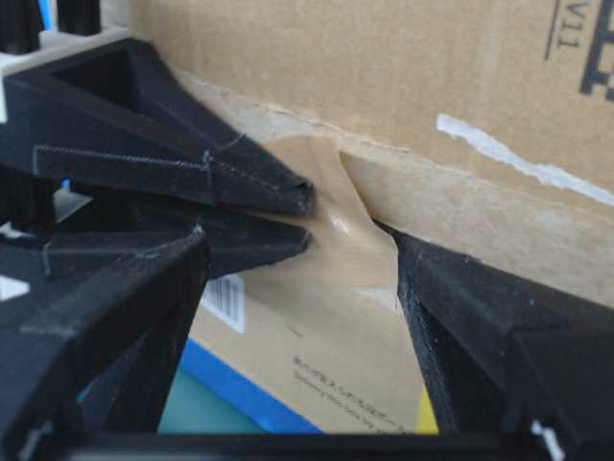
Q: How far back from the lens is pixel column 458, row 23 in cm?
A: It's roughly 11.4 cm from the lens.
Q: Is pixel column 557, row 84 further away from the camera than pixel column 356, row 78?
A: no
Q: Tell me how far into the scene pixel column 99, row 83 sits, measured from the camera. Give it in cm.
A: That's 16.3 cm.
